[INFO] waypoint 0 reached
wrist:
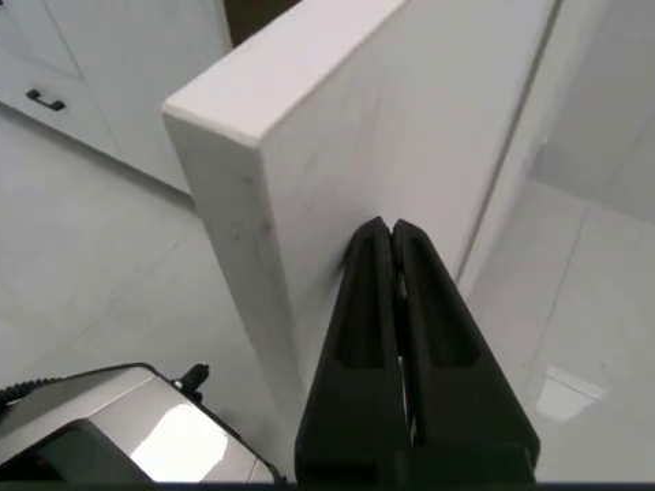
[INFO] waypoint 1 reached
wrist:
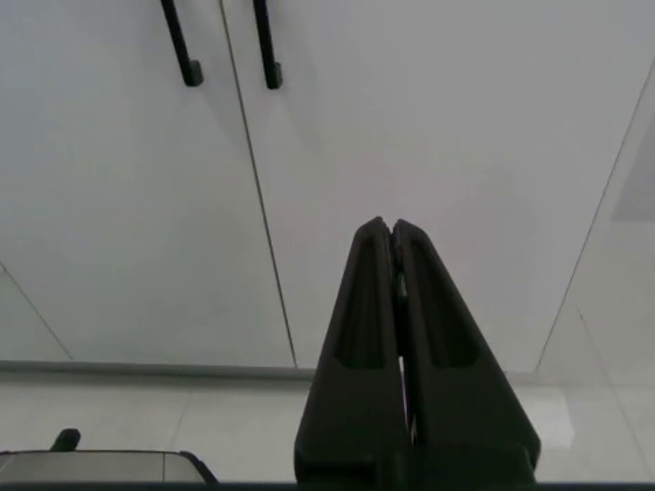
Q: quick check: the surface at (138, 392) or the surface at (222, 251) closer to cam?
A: The surface at (222, 251).
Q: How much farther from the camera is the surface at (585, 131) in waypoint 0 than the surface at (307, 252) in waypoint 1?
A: 37.4 centimeters.
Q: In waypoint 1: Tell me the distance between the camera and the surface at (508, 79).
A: 39.5 centimeters.
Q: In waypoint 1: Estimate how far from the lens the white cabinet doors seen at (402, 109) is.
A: 41.8 centimeters.
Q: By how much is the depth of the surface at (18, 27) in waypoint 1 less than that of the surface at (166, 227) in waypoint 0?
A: 62.4 centimeters.
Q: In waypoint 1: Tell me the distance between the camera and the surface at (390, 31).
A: 37.4 centimeters.
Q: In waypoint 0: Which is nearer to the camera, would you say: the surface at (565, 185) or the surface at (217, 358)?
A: The surface at (217, 358).
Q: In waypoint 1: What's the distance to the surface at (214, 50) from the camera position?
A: 40.7 centimeters.
